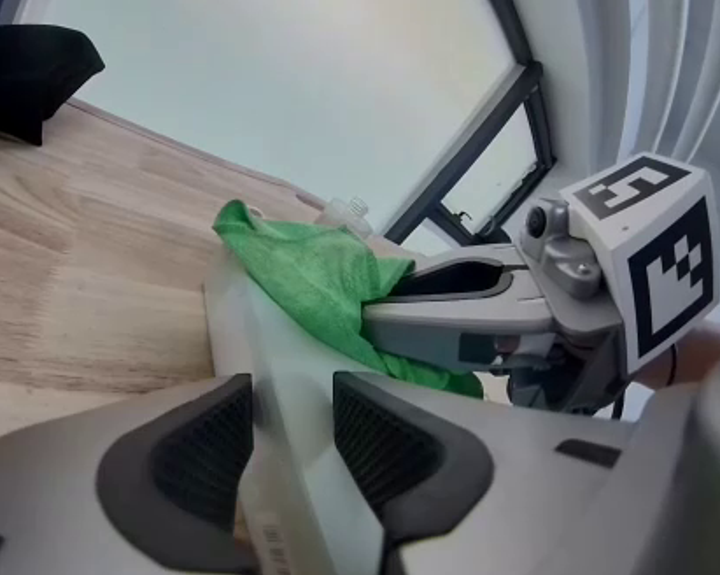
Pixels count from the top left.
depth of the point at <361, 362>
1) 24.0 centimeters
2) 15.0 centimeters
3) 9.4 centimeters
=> 2)
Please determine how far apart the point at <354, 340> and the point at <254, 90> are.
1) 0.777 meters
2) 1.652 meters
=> 1)
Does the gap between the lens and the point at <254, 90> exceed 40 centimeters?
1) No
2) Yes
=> 2)
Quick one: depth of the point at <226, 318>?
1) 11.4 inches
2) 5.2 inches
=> 2)
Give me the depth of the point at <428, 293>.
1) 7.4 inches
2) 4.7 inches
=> 1)
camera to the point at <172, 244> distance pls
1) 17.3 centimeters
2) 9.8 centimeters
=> 1)
